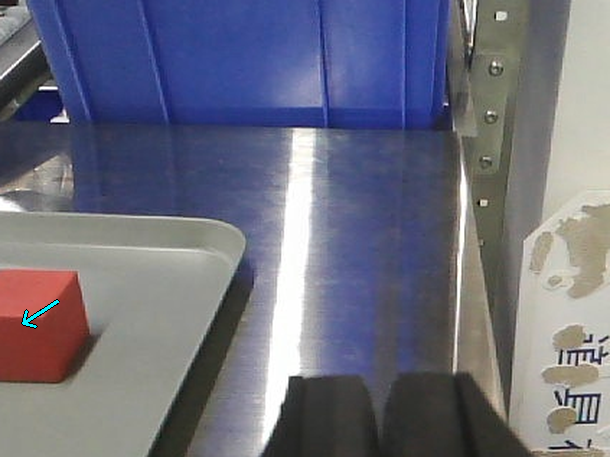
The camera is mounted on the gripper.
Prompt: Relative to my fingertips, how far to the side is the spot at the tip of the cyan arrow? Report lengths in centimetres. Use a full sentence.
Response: The side offset from the fingertips to the spot at the tip of the cyan arrow works out to 14.7 cm to the left.

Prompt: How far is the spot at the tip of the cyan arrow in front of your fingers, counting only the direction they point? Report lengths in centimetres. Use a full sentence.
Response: The fingertips would come level with the spot at the tip of the cyan arrow after a forward move of 16.8 cm.

